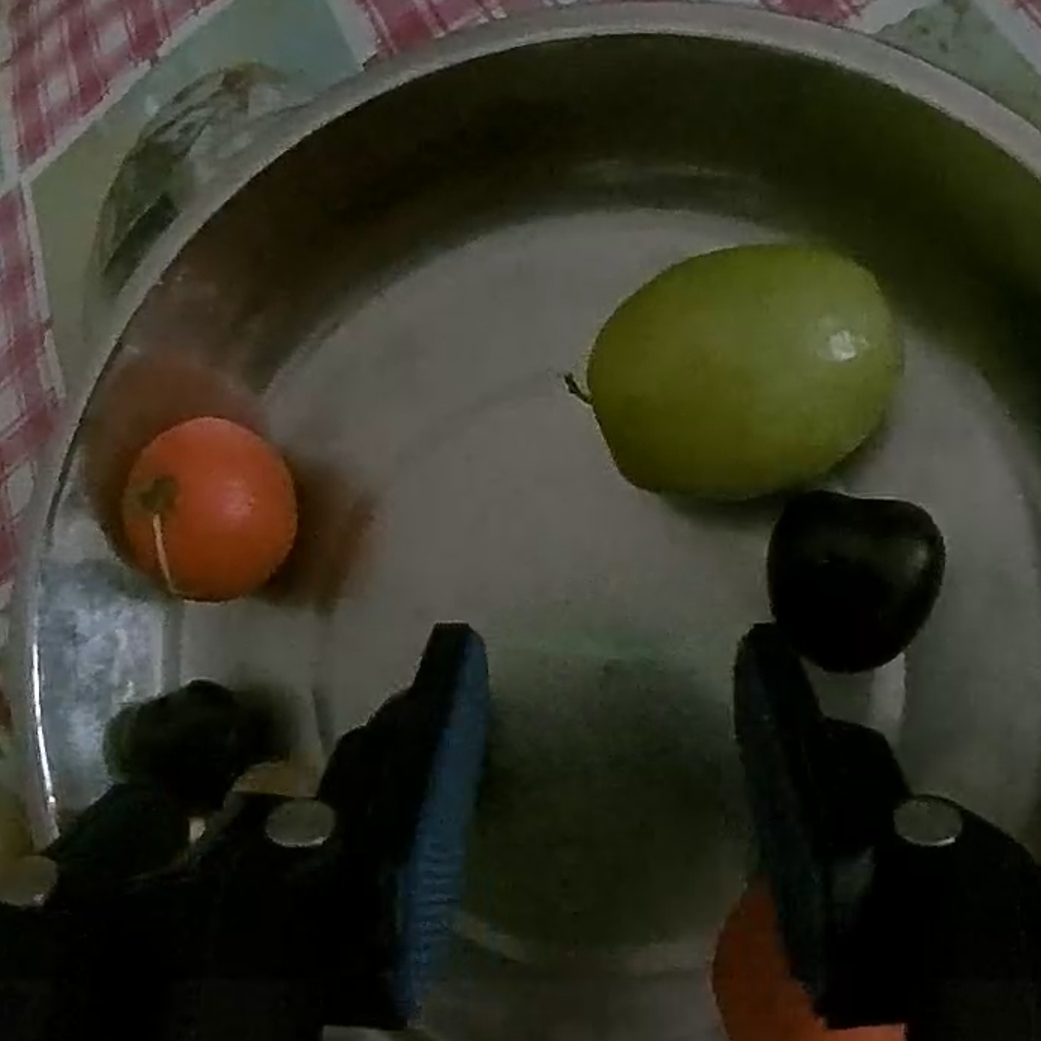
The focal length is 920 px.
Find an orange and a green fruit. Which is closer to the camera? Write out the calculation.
Orange: at (211, 505), depth ≈ 16.0 cm
Green fruit: at (744, 368), depth ≈ 13.1 cm
Compare the depths: 13.1 < 16.0
Answer: green fruit
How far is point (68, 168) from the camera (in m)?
0.238
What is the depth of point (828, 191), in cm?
15.6
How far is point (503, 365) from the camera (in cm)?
17.9
